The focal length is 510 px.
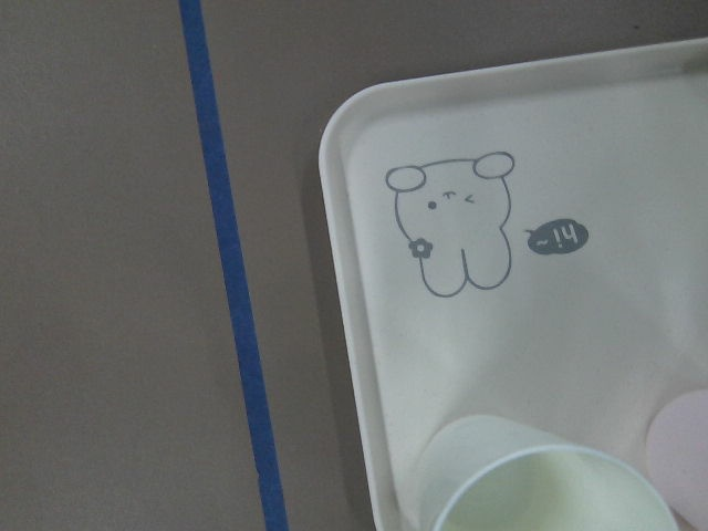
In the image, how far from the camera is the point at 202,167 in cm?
23.9

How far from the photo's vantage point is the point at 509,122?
24.1 cm

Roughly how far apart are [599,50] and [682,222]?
3.58 inches

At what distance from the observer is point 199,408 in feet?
0.767

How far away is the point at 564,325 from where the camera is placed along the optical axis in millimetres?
238

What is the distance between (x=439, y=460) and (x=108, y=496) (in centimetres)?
14.9

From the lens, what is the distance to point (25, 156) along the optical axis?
0.237 m

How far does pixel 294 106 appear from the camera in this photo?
241 millimetres

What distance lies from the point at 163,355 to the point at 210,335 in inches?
0.92

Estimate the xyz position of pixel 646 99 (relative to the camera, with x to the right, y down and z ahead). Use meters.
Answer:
(0.138, -0.080, 0.243)

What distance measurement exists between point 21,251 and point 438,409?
0.204m

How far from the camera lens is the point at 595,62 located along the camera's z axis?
9.39 inches

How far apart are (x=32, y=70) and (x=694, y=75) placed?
12.29 inches

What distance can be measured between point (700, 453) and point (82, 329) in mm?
285

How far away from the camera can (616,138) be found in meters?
0.242

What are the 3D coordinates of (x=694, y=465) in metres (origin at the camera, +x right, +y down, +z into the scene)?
(0.153, 0.088, 0.230)

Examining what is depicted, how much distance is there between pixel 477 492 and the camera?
9.12 inches

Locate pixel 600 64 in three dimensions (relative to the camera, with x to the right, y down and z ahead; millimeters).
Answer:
(114, -95, 239)
